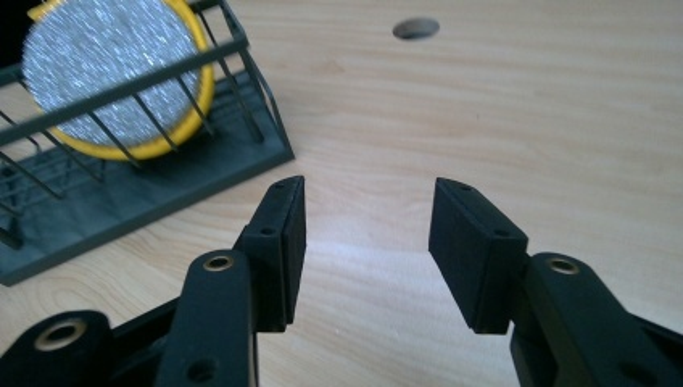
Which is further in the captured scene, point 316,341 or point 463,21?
point 463,21

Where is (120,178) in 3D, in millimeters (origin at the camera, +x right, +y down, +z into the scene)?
(-183, -14, 289)

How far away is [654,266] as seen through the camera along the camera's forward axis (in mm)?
179

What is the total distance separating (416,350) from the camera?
176 mm

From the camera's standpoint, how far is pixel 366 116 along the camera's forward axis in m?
0.29

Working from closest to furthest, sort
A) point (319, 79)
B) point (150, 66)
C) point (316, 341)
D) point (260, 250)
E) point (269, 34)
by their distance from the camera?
point (260, 250)
point (316, 341)
point (150, 66)
point (319, 79)
point (269, 34)

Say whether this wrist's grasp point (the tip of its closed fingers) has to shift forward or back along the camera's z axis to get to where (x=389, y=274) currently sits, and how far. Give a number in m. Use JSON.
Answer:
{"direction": "forward", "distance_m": 0.091}

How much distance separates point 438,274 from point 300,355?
0.288 feet

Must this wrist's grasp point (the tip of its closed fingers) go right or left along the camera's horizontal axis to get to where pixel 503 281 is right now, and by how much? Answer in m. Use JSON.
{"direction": "right", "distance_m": 0.026}

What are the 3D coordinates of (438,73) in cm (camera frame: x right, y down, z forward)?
(8.9, -10.9, 31.5)

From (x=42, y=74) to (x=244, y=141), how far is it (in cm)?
13.6

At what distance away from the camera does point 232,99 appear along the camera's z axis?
0.32m

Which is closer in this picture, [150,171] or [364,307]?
[364,307]

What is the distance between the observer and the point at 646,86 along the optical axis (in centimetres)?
25.9

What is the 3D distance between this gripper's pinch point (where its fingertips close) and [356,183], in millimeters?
140

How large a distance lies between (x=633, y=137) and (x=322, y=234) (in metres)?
0.22

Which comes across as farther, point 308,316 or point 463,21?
point 463,21

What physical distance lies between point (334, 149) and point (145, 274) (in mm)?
161

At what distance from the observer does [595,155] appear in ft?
0.75

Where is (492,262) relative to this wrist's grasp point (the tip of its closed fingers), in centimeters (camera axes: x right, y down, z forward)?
(2.3, 0.6, -3.9)

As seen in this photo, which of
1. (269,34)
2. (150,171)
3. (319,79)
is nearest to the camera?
(150,171)

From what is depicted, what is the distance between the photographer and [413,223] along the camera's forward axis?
222mm

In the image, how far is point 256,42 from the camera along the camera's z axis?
413 mm

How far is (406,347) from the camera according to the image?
0.585 feet

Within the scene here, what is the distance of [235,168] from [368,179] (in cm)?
10.2

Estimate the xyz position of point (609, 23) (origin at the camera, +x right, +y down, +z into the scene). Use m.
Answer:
(0.247, -0.157, 0.318)

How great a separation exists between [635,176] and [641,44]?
0.15 metres
